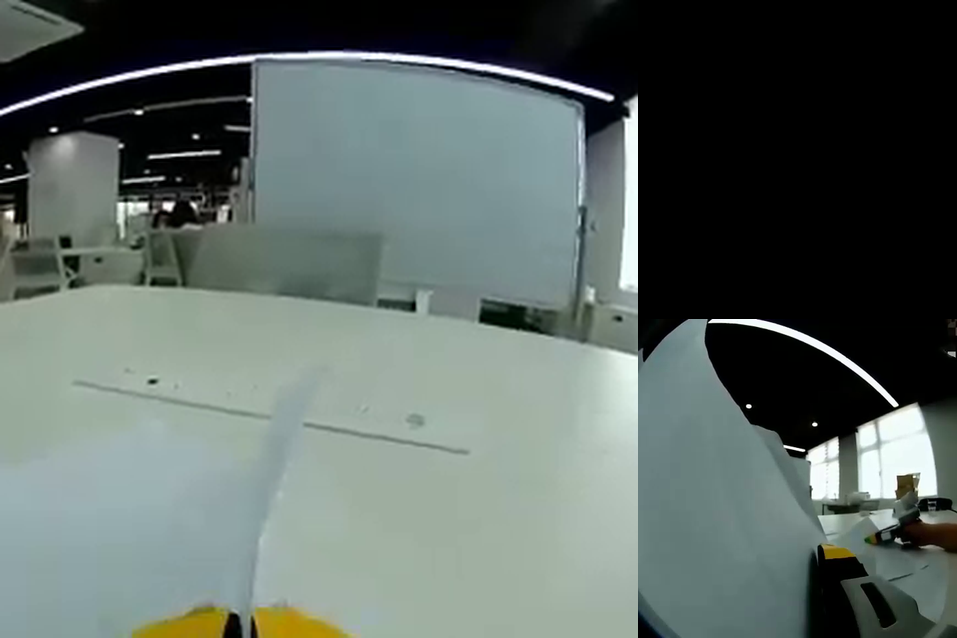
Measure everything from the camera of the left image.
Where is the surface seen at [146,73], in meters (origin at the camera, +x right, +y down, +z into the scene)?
(-1.499, -2.436, 3.793)

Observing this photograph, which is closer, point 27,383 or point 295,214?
point 27,383

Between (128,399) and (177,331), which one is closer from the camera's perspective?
(128,399)

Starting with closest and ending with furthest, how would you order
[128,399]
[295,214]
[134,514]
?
[134,514] < [128,399] < [295,214]

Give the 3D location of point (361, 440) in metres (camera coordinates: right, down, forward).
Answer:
(0.028, 0.075, 0.282)

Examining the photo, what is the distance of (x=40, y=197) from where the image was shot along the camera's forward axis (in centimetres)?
421.5

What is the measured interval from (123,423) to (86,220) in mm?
4904

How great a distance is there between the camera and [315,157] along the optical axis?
44.96 inches

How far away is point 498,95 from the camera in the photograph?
108.4 cm

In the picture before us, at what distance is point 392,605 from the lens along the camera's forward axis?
140 mm

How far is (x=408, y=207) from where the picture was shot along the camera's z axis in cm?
115.3

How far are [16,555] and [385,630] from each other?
142 mm

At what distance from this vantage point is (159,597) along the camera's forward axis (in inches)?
4.98

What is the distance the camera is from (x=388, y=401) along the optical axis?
0.360 meters

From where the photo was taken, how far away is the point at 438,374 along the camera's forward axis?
45.1 centimetres

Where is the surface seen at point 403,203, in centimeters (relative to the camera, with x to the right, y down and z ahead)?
(22.0, -29.7, 115.0)

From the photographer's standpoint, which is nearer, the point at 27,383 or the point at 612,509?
the point at 612,509

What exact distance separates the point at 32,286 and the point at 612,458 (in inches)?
141.87

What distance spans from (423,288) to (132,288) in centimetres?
70.9

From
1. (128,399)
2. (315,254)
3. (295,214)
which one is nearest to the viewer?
(128,399)

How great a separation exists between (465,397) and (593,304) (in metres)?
3.060

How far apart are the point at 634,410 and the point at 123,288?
95.0 cm

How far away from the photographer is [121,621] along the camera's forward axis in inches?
4.41
